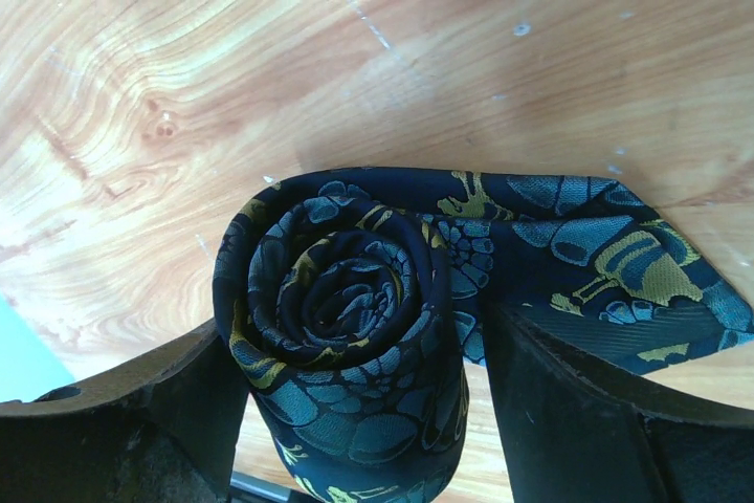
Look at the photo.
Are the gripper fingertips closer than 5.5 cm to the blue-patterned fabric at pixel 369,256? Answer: yes
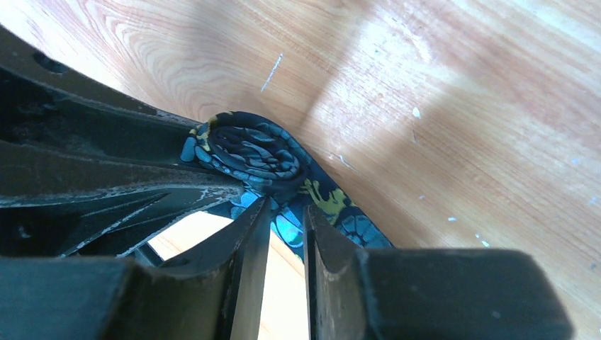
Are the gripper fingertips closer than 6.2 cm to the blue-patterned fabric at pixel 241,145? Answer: yes
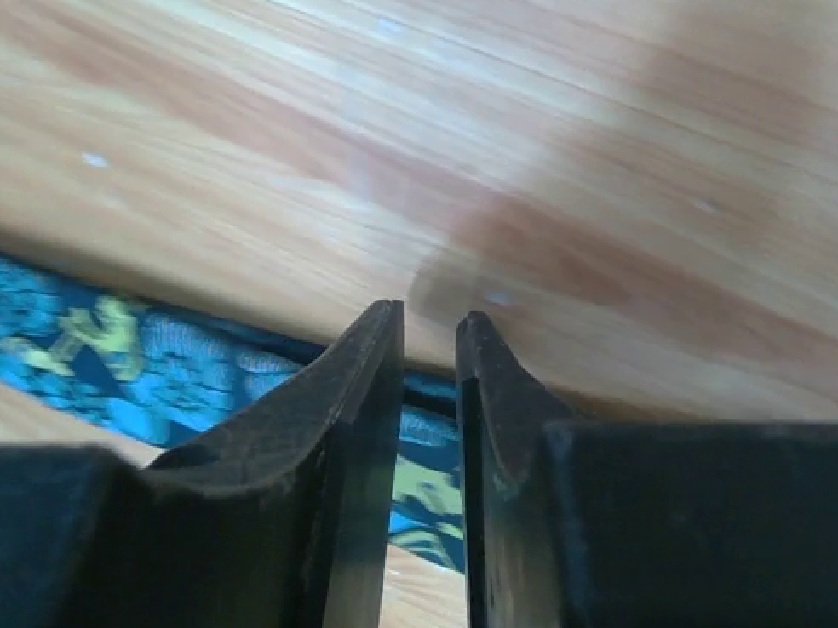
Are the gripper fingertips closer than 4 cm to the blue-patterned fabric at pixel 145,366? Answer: no
